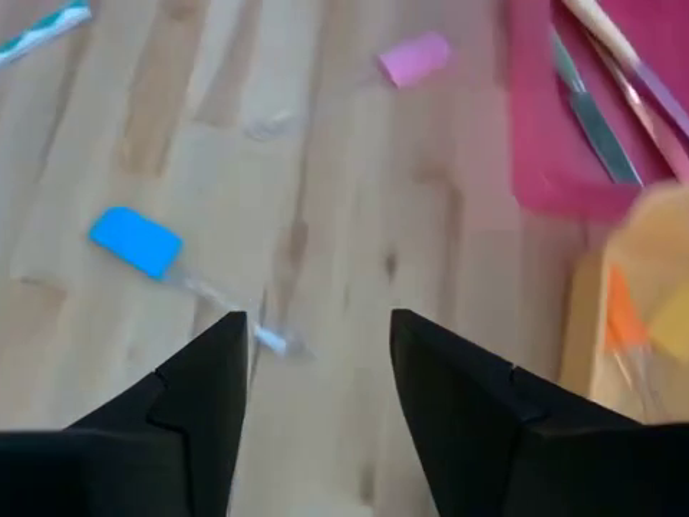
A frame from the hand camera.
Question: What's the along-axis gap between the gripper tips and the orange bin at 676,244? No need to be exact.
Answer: approximately 0.19 m

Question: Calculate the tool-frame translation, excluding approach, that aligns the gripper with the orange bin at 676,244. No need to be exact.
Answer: right 0.25 m / down 0.04 m

